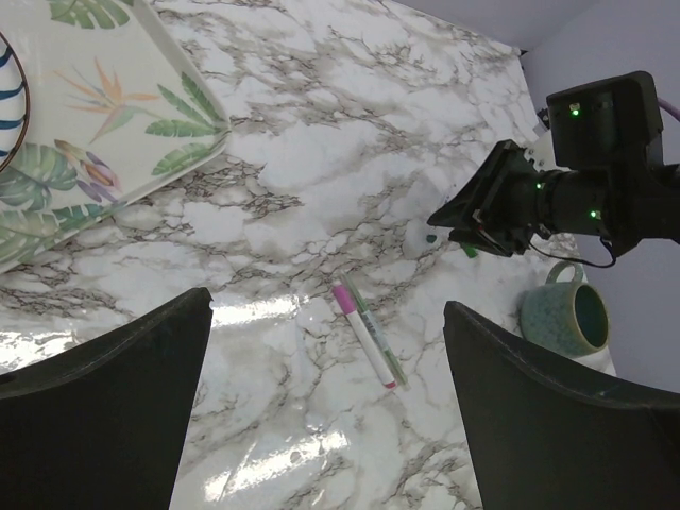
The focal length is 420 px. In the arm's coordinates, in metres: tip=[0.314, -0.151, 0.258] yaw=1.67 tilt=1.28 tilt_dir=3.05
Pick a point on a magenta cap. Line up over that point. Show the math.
Magenta cap: pixel (341, 292)
Spot straight below the gripper: (177, 367)
Error right in the image: about 0.154 m
Error up in the image: about 0.085 m
Image right, in the arm's axes = (cos(yaw), sin(yaw)) = (cos(1.67), sin(1.67)) = (-0.099, 0.995)
Image up, in the arm's axes = (-sin(yaw), cos(yaw)) = (-0.995, -0.099)
Move = error right * image right + error up * image up = 0.154 * (-0.099, 0.995) + 0.085 * (-0.995, -0.099) = (-0.100, 0.145) m
Goal = tip + move = (0.314, -0.151) + (-0.100, 0.145) = (0.214, -0.006) m
Distance to move = sqrt((-0.100)^2 + 0.145^2) = 0.176 m
Lined up to begin with (within 0.02 m)? 0.176 >= 0.02, so no
